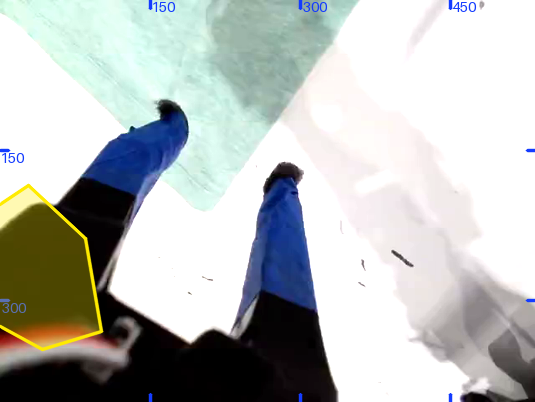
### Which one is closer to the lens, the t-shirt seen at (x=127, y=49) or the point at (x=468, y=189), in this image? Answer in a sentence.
Checking the t-shirt seen at (x=127, y=49) against the point at (x=468, y=189), the one with less depth is the point at (x=468, y=189).

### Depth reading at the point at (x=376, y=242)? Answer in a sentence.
The z-distance from the camera to the point at (x=376, y=242) is 24.0 centimeters.

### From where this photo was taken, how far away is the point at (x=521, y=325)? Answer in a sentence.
The photo places the point at (x=521, y=325) at a depth of 23.4 centimeters.

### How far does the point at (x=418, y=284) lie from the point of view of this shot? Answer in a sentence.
The estimated depth of the point at (x=418, y=284) from the camera is 24.5 centimeters.

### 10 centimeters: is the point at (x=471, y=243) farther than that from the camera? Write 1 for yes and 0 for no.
1

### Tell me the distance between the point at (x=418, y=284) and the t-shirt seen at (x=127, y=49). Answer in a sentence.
Measured point to point, the point at (x=418, y=284) and the t-shirt seen at (x=127, y=49) are 21.7 centimeters apart.

